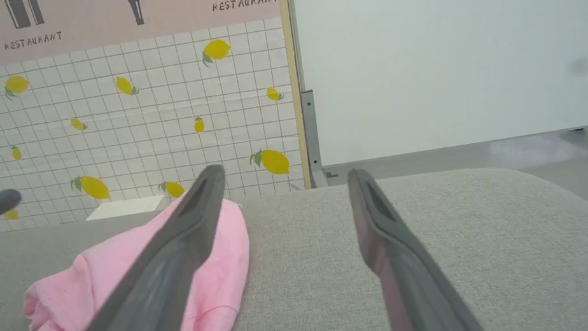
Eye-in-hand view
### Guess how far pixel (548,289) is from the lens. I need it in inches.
10.5 inches

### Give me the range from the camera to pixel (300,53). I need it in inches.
39.2 inches

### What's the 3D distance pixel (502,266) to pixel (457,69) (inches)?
36.3 inches

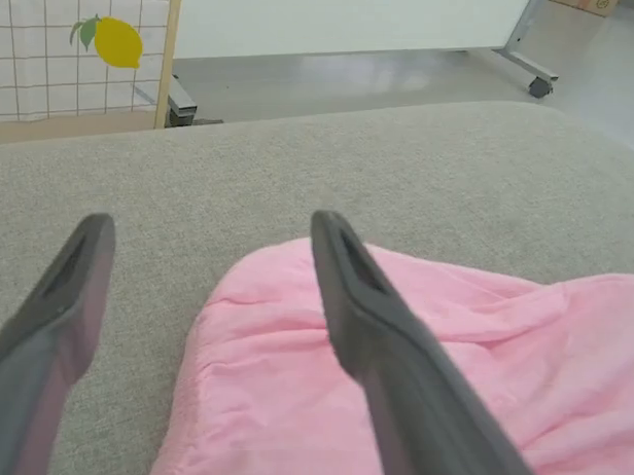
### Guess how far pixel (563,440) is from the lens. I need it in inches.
9.2 inches

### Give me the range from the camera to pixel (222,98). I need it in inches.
44.4 inches

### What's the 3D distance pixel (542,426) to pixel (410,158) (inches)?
8.7 inches

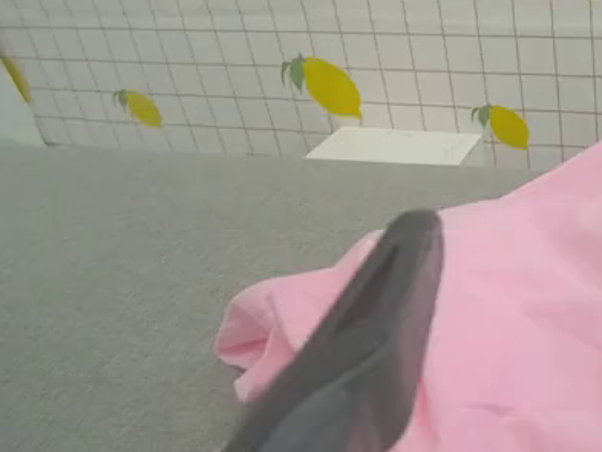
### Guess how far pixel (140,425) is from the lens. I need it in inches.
12.8 inches

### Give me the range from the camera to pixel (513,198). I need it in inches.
12.6 inches

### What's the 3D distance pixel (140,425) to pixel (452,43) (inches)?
29.6 inches

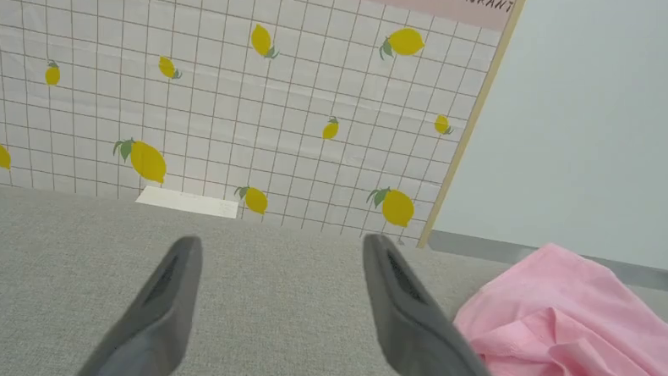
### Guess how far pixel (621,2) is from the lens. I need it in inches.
42.7 inches

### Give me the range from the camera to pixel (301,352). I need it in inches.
11.2 inches

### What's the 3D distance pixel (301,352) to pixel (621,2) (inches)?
46.3 inches

